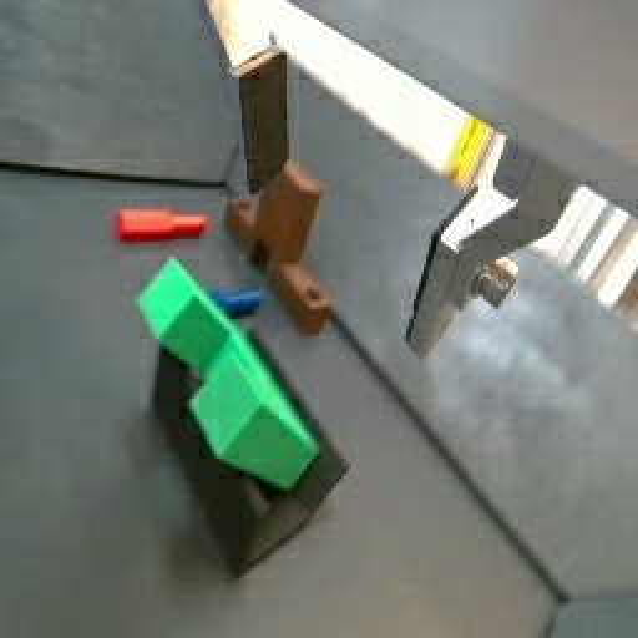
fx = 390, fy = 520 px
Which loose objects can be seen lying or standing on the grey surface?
A red peg, a blue peg, a brown piece, a green piece and a black holder
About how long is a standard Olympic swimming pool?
50 metres
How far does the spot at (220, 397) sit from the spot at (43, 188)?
About 34.1 centimeters
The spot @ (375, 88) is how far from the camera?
About 62.2 centimeters
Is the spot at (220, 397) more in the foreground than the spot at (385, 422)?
Yes
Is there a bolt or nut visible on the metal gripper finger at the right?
Yes, there is
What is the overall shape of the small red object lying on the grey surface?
A stepped cylinder, narrower at one end
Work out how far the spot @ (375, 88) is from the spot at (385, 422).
About 42.9 centimeters
